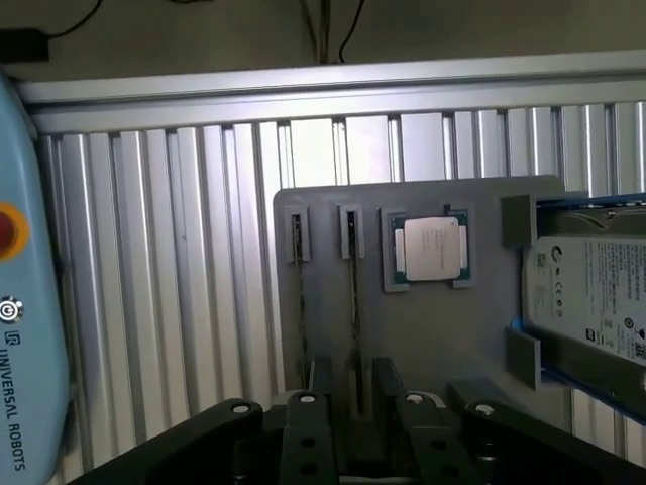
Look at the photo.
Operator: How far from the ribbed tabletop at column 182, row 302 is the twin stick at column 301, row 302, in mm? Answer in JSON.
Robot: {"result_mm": 85}
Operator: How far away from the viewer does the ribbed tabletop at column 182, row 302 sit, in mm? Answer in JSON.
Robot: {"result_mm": 283}
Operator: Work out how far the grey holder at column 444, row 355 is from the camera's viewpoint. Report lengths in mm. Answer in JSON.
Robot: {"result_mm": 286}
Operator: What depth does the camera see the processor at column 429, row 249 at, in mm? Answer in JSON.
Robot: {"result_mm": 269}
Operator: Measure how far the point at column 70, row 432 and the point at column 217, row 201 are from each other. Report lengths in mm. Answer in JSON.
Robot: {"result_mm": 195}
